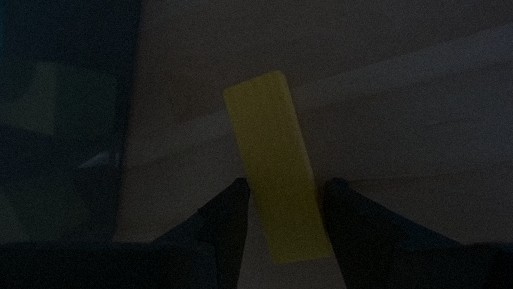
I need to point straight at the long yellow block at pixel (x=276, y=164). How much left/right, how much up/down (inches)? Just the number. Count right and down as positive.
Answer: [-0.1, -0.6]
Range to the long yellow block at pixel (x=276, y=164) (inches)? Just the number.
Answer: 3.9
